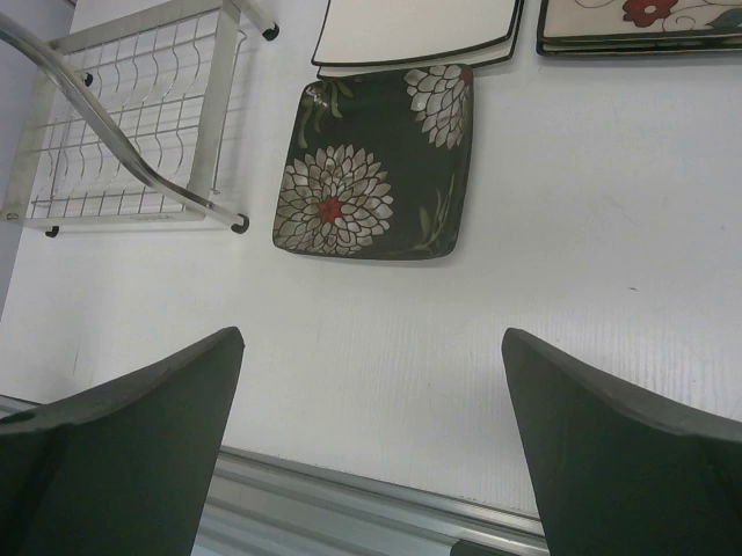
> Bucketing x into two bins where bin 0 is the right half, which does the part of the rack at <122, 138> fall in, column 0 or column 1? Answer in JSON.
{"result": "column 1"}
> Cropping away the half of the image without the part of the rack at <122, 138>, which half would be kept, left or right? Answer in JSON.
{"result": "left"}
